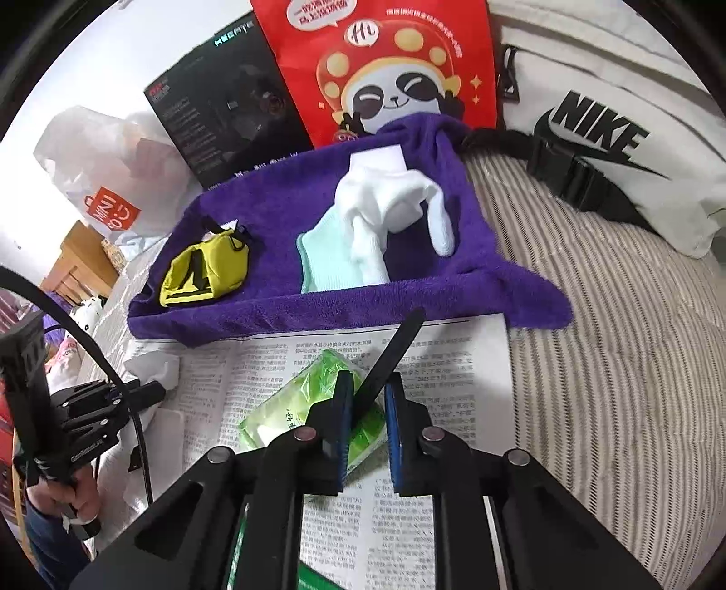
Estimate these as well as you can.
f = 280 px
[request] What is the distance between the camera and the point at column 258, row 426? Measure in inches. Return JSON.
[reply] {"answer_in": 5.0}
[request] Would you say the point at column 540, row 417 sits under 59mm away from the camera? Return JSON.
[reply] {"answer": false}
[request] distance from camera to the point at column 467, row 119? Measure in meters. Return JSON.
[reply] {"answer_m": 0.243}
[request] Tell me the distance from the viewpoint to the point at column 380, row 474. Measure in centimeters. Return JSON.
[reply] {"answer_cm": 12.3}
